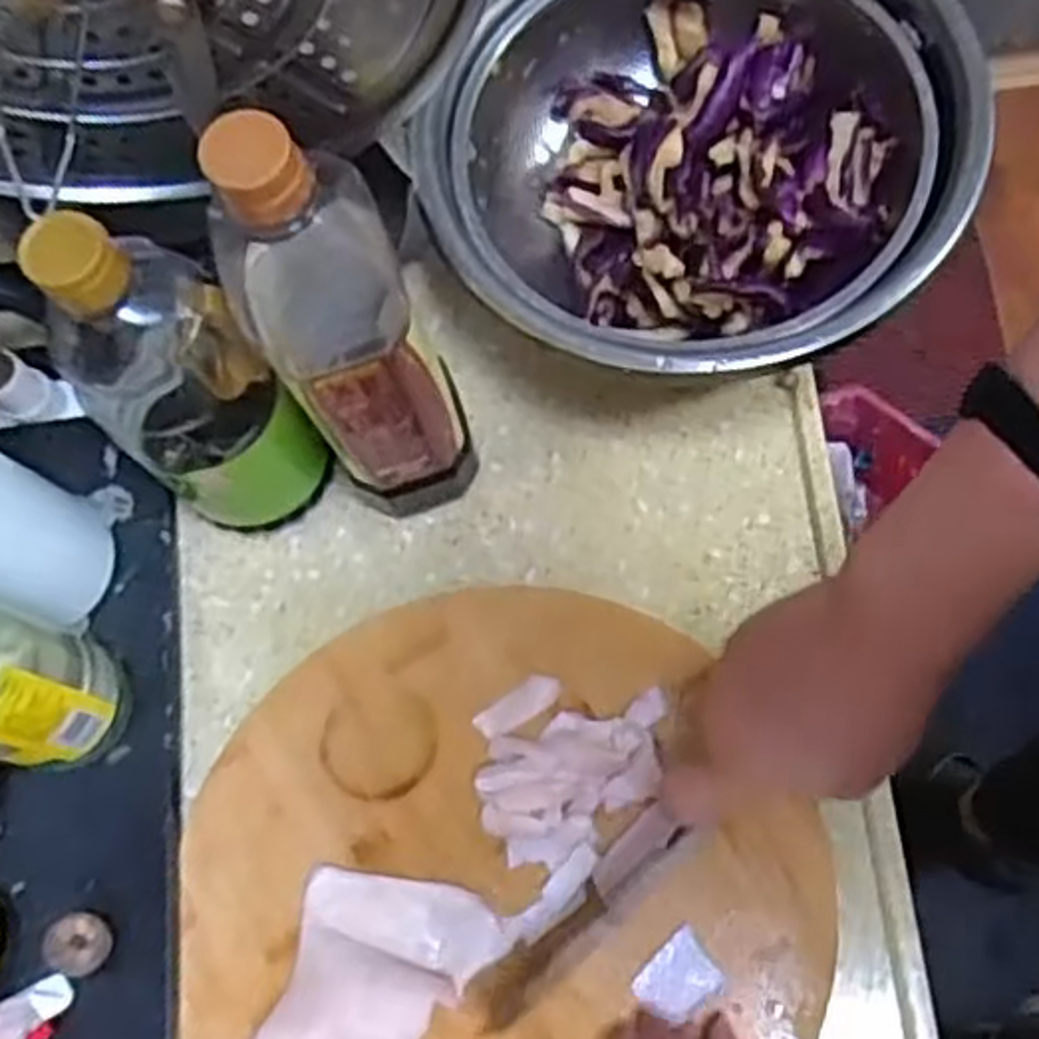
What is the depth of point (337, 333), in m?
0.503
